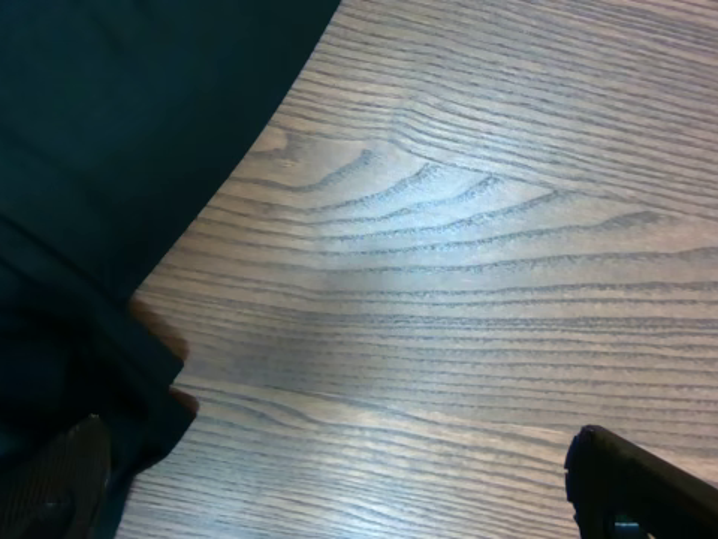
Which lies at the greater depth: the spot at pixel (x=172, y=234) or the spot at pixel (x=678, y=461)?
the spot at pixel (x=678, y=461)

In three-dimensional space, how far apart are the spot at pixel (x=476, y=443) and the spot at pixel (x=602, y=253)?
around 0.114 m

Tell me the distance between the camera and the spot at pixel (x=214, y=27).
around 0.207 m

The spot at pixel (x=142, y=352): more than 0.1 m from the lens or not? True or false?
true

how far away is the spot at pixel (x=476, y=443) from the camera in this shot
around 0.248 m

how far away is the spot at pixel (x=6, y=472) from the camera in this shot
around 0.066 m

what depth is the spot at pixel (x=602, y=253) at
around 0.244 m

